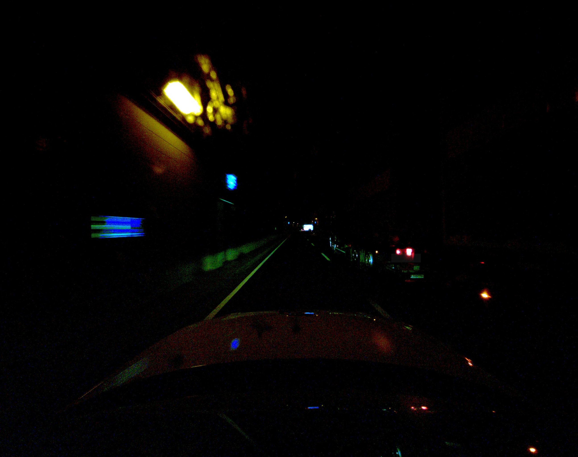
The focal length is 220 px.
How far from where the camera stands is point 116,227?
330cm

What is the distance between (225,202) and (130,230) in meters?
5.03

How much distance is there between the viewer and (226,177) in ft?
28.0

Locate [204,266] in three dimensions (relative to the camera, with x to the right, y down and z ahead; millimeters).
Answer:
(-2615, 1142, 6406)

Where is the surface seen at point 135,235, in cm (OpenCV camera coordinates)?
(-270, 14, 372)

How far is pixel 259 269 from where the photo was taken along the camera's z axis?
8.22 metres

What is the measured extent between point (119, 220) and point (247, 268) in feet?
17.2

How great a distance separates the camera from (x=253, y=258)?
1006cm

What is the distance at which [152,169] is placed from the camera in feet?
13.6

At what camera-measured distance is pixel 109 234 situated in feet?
10.3

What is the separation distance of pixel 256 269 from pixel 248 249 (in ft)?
14.0

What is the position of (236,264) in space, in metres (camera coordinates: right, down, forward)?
(-2.14, 1.40, 8.25)

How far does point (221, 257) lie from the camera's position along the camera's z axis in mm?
7848

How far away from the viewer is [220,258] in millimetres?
7783

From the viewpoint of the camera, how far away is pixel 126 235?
349 centimetres
